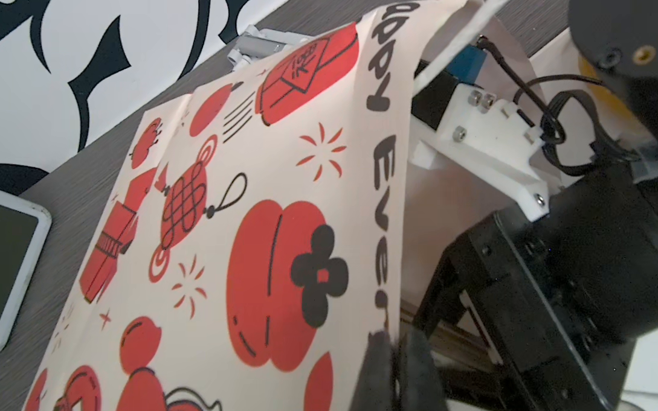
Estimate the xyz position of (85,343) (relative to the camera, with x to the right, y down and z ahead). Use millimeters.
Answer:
(-118, 61, 240)

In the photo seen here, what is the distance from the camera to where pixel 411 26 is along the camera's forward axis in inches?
4.96

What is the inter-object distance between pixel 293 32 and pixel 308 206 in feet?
1.214

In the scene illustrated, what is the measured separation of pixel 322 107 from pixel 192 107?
127mm

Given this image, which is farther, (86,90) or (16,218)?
(86,90)

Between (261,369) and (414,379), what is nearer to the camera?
(414,379)

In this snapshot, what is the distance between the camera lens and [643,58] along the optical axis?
0.071 meters

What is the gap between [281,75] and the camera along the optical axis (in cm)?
18.5

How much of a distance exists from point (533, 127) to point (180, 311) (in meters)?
0.158

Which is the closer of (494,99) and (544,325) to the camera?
(544,325)

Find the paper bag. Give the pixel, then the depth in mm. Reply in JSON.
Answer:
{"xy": [239, 221], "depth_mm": 169}

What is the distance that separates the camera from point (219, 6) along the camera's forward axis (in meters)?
0.491

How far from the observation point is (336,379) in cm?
11.3

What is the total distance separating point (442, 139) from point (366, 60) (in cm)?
4.6

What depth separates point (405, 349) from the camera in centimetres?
8.9

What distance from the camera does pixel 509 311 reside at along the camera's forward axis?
13.9cm

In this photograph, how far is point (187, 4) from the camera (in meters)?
0.476

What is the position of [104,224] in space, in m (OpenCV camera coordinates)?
(-0.136, 0.007, 0.283)
